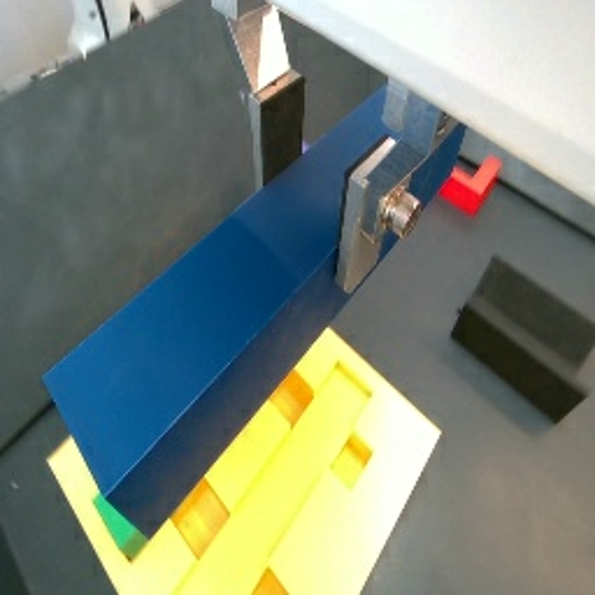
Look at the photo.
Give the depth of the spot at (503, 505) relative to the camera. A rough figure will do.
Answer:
approx. 328 millimeters
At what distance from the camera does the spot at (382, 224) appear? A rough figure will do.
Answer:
approx. 123 millimeters
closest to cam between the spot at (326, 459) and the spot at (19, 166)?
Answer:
the spot at (326, 459)
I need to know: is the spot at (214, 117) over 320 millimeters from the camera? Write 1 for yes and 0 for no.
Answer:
1
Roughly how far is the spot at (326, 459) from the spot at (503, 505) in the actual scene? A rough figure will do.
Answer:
approx. 170 millimeters
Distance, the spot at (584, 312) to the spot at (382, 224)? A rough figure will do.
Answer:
approx. 439 millimeters
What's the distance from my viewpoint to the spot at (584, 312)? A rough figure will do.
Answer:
approx. 426 millimeters
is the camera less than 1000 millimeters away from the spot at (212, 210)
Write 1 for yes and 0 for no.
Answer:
1
